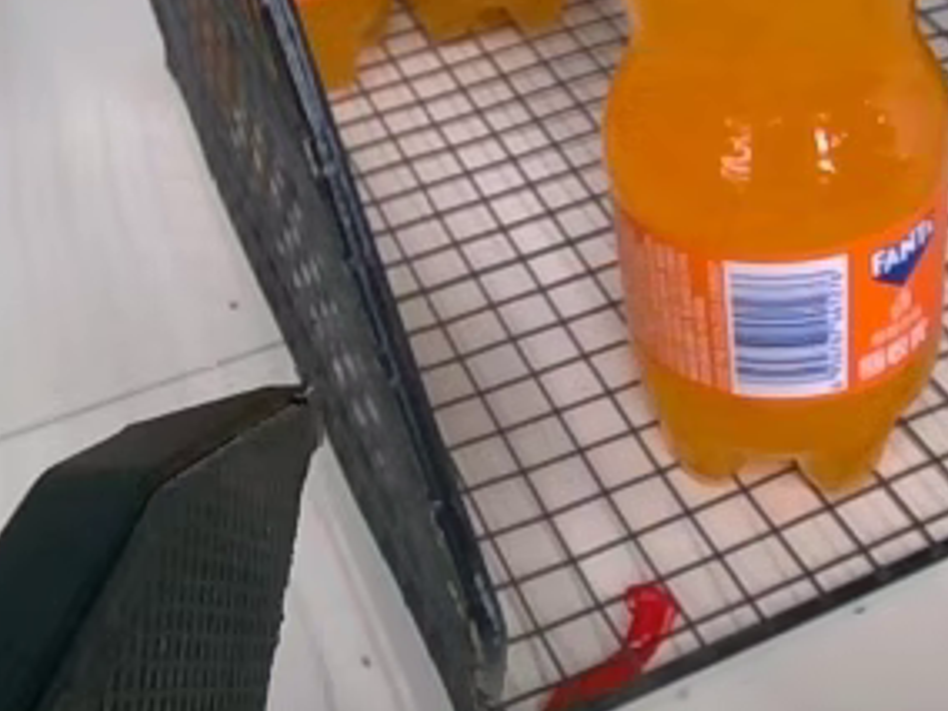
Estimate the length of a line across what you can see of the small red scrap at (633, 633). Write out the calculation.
True size ≈ 2.6 cm
Endpoints: (583, 702), (664, 592)
Apparent size = √((664 − 583)² + (702 − 592)²) = 137 px
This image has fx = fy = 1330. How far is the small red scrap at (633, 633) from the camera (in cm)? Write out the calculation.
Depth = focal length × true size ÷ apparent size = 1330 × 2.6 ÷ 137 = 25.2 cm
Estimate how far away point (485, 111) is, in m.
0.366
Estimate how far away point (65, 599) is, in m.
0.066
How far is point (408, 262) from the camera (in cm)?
32.6
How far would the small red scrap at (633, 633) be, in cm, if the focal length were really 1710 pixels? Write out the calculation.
Depth = focal length × true size ÷ apparent size = 1710 × 2.6 ÷ 137 = 32.5 cm
